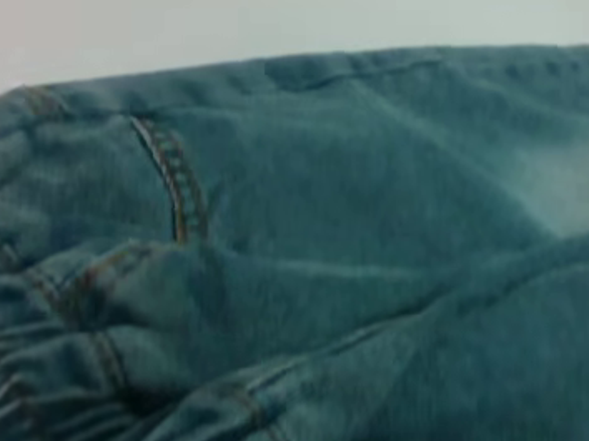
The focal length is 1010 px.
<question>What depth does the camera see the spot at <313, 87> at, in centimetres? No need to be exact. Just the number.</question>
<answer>40</answer>
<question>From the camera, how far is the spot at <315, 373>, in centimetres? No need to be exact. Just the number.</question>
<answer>25</answer>
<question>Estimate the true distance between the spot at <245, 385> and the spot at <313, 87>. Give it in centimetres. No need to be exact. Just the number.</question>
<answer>18</answer>
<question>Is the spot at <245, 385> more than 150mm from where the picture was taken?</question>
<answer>yes</answer>
